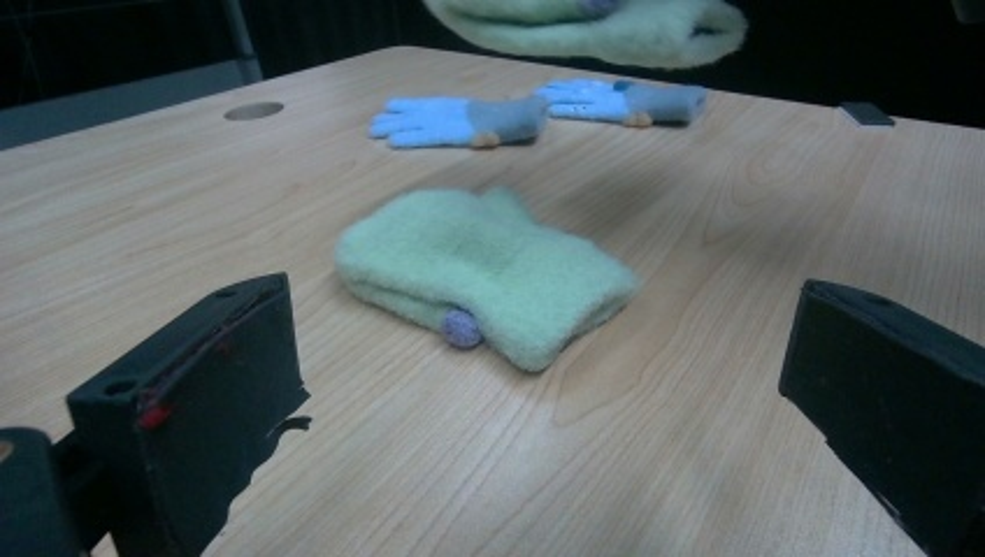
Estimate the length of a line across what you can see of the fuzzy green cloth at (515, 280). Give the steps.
Actual size ≈ 10.5 cm
Opposite edges: (373, 216), (604, 320)
Size in pixels = √((604 − 373)² + (320 − 216)²) = 253 px
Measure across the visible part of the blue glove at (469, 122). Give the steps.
Actual size ≈ 12.8 cm
Opposite edges: (372, 124), (544, 121)
Size in pixels = √((544 − 372)² + (124 − 121)²) = 172 px
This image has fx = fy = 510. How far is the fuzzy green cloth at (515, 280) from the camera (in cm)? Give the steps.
Distance = focal length × actual size / size in pixels = 510 × 10.5 / 253 = 21.2 cm
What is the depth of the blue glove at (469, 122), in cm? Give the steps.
Distance = focal length × actual size / size in pixels = 510 × 12.8 / 172 = 38.0 cm
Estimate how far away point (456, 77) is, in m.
0.49
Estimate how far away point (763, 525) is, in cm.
13.0
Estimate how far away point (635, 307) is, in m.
0.20
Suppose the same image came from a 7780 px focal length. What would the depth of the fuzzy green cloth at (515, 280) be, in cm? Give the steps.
Distance = focal length × actual size / size in pixels = 7780 × 10.5 / 253 = 322.9 cm
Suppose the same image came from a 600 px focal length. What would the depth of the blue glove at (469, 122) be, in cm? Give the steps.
Distance = focal length × actual size / size in pixels = 600 × 12.8 / 172 = 44.7 cm
